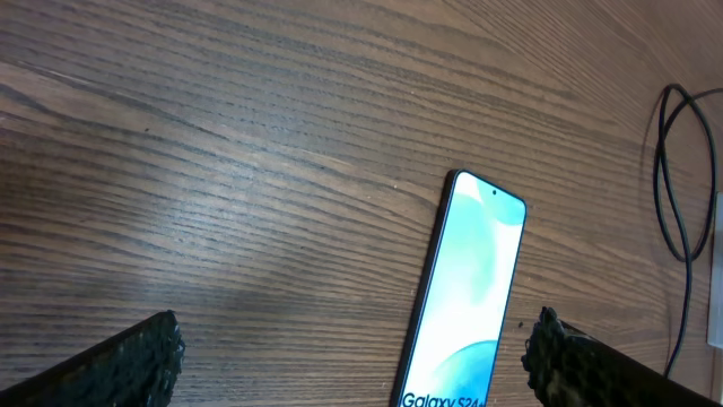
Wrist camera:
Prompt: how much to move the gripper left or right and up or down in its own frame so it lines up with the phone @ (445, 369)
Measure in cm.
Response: 5.2 cm right, then 11.8 cm down

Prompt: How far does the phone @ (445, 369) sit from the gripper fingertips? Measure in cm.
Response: 15.6 cm

